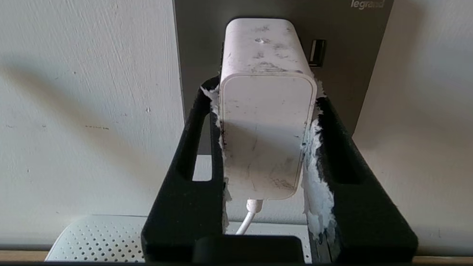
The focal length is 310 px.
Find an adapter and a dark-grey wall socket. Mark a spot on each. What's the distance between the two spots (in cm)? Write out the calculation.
Adapter: at (267, 136), depth ≈ 10.6 cm
Dark-grey wall socket: at (356, 35), depth ≈ 13.5 cm
Gap in the image plane ≈ 5.9 cm
Depth gap = 13.5 − 10.6 = 2.9 cm
Straight-line distance = √(gap in the image plane² + depth gap²) = √(5.9² + 2.9²) = 6.6 cm
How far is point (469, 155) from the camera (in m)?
0.185
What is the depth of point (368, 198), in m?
0.076
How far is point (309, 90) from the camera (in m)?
0.097
